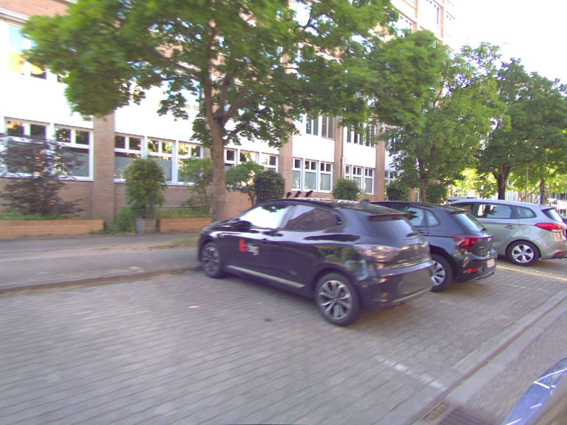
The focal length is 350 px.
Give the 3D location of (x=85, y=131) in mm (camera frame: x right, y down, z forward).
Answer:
(-8585, -3397, 14756)

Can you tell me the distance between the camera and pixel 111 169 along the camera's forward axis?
1495 cm

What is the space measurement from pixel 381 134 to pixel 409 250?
1419cm

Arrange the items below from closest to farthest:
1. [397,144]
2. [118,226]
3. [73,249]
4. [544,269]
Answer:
[73,249] < [544,269] < [118,226] < [397,144]

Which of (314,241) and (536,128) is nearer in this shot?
(314,241)

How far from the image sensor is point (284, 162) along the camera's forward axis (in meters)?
22.1

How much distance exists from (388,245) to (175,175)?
15122mm

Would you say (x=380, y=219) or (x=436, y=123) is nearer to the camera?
(x=380, y=219)

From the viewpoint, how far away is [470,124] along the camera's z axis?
47.8 feet

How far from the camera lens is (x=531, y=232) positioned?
9.12 m

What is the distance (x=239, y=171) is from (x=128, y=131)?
5409 millimetres

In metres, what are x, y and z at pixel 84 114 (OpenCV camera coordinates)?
(-4.18, -1.97, 7.15)

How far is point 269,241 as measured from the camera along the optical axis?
505cm

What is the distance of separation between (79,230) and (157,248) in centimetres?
416

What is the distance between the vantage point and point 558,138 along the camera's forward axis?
2046cm

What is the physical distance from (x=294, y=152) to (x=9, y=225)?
16807 mm

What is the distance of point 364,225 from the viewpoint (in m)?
4.18

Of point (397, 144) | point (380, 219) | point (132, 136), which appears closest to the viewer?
point (380, 219)

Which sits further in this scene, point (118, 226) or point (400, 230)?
point (118, 226)

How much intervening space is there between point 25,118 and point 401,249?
1498cm

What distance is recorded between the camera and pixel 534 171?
31630mm

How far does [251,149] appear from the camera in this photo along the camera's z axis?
68.1 ft

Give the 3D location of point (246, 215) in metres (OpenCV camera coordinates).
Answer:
(-0.59, 0.04, 5.61)
